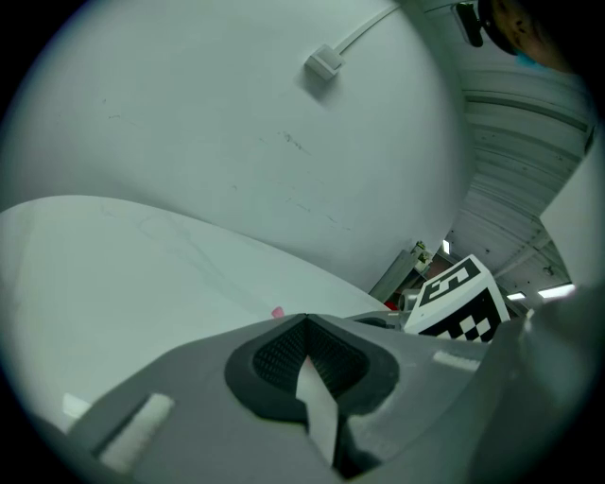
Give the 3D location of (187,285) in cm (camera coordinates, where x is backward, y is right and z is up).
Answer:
(-17.7, -17.8, -6.3)

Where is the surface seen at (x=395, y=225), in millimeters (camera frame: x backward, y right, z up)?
(-705, 502, 102)

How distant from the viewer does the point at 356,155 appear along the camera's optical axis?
1.407ft

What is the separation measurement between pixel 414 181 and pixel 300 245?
68.8 centimetres

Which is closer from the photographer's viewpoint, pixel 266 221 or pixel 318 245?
pixel 266 221

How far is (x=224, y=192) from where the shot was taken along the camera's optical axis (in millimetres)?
341

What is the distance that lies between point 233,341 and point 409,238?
1.090m

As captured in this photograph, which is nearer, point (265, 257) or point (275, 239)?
point (265, 257)

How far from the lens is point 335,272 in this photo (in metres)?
0.681

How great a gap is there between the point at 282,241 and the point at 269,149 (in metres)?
0.286

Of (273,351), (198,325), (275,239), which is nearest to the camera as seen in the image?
(273,351)

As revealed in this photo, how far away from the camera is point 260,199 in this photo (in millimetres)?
390

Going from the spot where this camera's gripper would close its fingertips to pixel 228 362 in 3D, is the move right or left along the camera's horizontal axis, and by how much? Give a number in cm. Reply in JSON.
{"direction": "left", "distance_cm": 4.0}

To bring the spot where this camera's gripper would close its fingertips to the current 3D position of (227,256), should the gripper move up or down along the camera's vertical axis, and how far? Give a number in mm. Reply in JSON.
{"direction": "up", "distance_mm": 25}

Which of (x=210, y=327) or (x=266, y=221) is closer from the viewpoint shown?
(x=210, y=327)

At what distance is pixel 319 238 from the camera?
0.543m

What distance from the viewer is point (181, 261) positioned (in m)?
0.203

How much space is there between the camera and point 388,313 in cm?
14.6

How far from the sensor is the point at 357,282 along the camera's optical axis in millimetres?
817

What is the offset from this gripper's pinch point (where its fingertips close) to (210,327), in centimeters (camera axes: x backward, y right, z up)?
(-3.8, -12.9, -5.4)

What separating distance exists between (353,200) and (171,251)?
0.559 m

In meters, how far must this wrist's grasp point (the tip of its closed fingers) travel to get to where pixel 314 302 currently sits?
0.234

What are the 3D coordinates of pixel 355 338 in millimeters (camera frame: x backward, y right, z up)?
(-67, 28, -52)

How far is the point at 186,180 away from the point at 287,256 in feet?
1.216

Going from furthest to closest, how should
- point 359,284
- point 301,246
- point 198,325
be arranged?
point 359,284, point 301,246, point 198,325

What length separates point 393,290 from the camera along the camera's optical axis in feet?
2.765

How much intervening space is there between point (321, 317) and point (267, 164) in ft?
1.264
